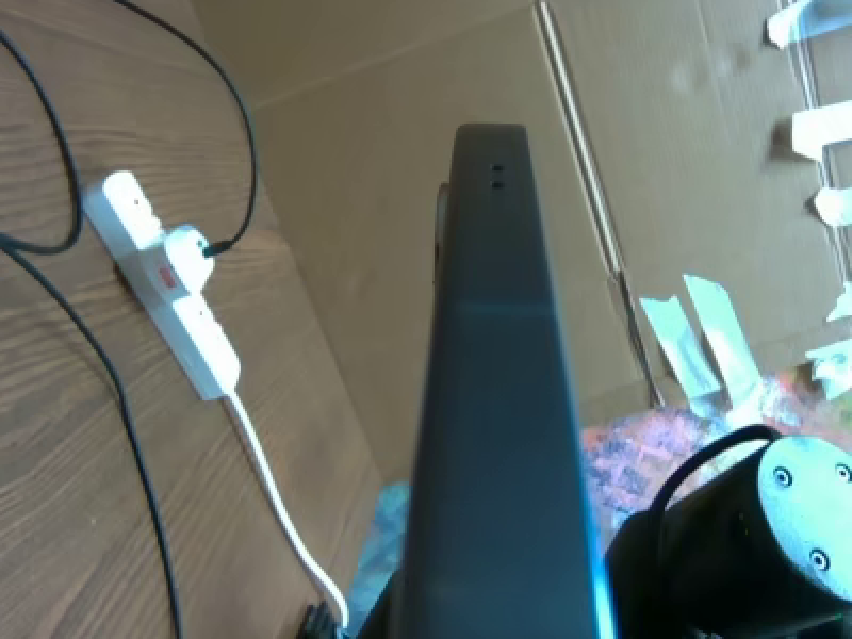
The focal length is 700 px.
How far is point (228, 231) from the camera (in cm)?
80.6
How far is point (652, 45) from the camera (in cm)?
90.9
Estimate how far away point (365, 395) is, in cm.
107.6
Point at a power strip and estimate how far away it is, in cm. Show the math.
Pixel: (167, 265)
Edges: (113, 173), (238, 376)
Span in pixels = √((238 − 113)² + (376 − 173)²) = 238 px
Physical span ≈ 20.2 cm
Depth = focal length × physical span / span in pixels = 700 × 20.2 / 238 = 59.4 cm
